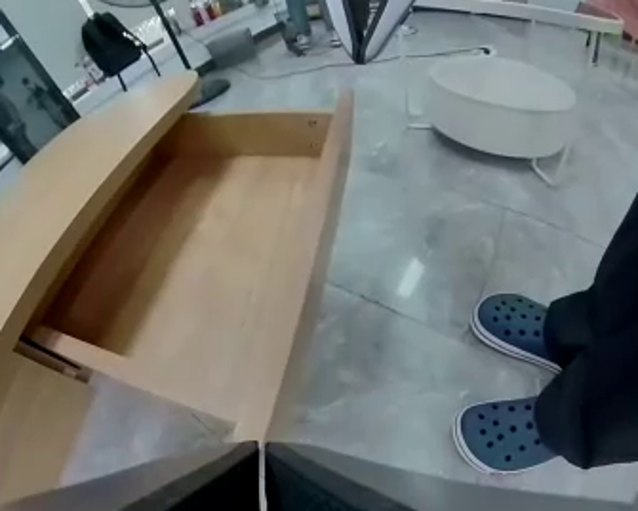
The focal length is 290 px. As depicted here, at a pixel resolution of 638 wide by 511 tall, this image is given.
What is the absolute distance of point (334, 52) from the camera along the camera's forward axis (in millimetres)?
1872

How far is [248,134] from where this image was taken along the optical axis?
37.7cm

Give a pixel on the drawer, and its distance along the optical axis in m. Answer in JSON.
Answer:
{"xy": [208, 245], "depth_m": 0.300}

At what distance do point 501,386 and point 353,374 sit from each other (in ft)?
0.914

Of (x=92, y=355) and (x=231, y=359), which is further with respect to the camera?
(x=231, y=359)

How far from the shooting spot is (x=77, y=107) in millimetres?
1504

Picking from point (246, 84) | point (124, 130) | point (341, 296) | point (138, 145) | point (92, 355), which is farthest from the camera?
point (246, 84)

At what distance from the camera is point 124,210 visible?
345 mm

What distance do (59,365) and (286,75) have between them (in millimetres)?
1970

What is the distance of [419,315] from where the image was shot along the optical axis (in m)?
0.580

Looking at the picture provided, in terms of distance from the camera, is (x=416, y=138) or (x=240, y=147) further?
(x=416, y=138)

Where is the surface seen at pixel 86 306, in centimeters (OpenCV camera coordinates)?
(-25.7, 5.0, 25.3)

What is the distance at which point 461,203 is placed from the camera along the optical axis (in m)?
0.766

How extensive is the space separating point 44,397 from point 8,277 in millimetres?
116

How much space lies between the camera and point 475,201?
76.5cm

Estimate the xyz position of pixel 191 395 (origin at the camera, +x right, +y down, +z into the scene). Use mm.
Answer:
(-70, 78, 138)

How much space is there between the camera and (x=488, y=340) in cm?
50.2

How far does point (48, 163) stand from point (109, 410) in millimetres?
568
